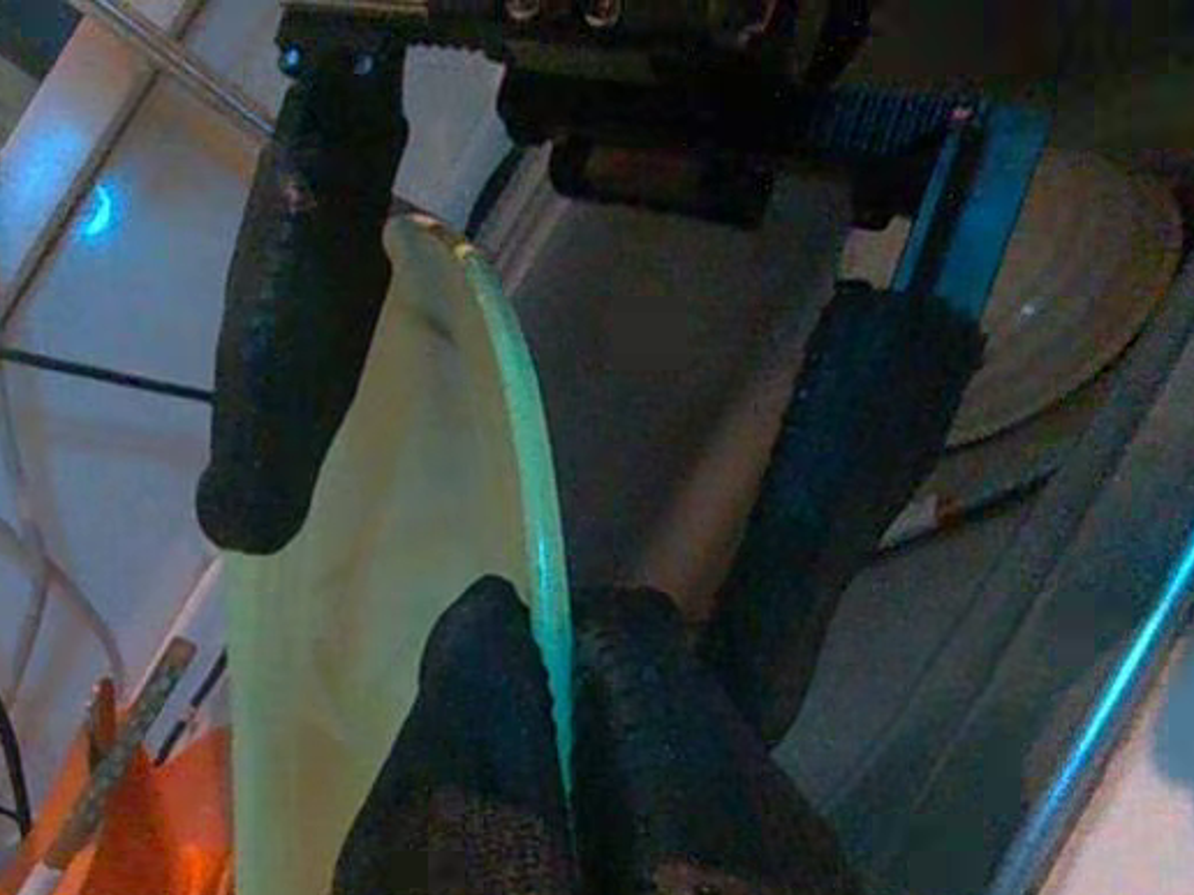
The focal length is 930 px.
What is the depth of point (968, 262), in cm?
11.1
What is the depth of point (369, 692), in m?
0.200
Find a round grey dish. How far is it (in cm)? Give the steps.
Pixel: (1058, 301)
Opposite edges: (1033, 418), (1124, 170)
Span in pixels = sqrt((1124 - 1033)^2 + (418 - 170)^2) = 264 px
True span: about 11.4 cm
Depth = focal length * true span / span in pixels = 930 * 11.4 / 264 = 40.2 cm
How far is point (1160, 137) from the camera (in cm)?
40.1
